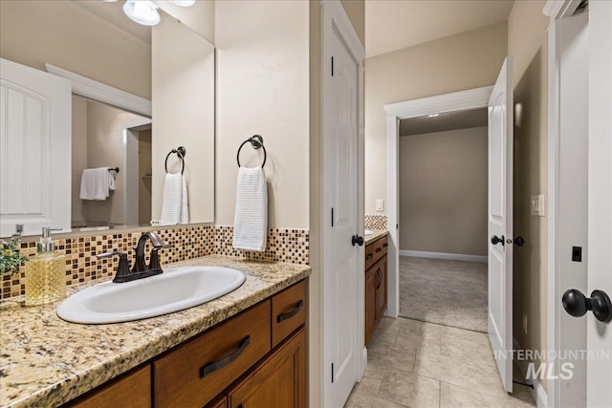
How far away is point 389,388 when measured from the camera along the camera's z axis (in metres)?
1.69

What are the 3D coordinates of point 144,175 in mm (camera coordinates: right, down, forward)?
(-709, -126, 1208)

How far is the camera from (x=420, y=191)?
5820 millimetres

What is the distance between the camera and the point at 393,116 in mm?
2941

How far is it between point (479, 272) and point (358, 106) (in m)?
3.99

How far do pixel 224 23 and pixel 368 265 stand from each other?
181cm

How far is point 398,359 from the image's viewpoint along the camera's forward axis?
199cm

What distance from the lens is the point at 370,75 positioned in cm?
316

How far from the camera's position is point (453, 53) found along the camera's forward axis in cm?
277

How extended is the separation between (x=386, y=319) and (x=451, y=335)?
1.91 feet

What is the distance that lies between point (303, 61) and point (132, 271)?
107 cm

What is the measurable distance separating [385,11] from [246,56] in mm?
1846

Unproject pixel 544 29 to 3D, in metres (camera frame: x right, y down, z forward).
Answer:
(1.33, -0.97, 1.53)

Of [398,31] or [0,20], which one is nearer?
[0,20]

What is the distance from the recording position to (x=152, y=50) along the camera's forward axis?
1.21 meters

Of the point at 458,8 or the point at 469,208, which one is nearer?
the point at 458,8

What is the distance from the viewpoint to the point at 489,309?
2.26 m

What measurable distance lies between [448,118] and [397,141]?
93.3 inches

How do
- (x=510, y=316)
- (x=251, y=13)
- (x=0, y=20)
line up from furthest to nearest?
(x=510, y=316) > (x=251, y=13) > (x=0, y=20)

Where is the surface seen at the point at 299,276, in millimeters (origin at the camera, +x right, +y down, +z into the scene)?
(-25, 287, 1084)

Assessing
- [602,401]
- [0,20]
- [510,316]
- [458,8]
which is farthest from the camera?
[458,8]

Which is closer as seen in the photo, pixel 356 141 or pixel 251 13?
pixel 251 13

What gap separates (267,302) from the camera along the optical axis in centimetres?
90
